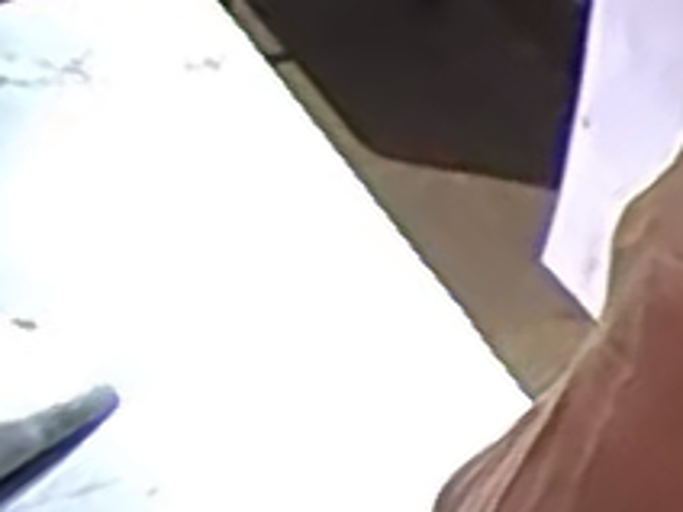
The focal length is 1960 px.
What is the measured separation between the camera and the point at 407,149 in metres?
1.98

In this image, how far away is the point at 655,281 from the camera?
1.015 ft

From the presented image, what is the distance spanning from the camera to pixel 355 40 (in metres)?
2.12

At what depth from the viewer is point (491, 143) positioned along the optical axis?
6.469 ft

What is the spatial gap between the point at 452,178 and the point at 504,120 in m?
0.09

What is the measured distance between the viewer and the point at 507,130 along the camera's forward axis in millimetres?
1973

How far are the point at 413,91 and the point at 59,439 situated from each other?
5.000 ft

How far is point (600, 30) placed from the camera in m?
1.70

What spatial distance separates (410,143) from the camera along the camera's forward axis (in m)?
1.99

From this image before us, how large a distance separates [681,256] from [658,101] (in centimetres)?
136.6

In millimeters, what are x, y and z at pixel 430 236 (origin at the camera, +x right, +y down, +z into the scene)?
(87, -19, 1912)

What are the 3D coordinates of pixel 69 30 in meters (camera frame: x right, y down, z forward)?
(-0.098, -0.081, 0.708)

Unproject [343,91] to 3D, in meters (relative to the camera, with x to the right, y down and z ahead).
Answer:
(0.002, -0.172, 2.058)

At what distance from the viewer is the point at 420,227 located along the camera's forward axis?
190.8cm

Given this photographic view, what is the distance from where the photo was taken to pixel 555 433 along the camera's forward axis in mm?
314
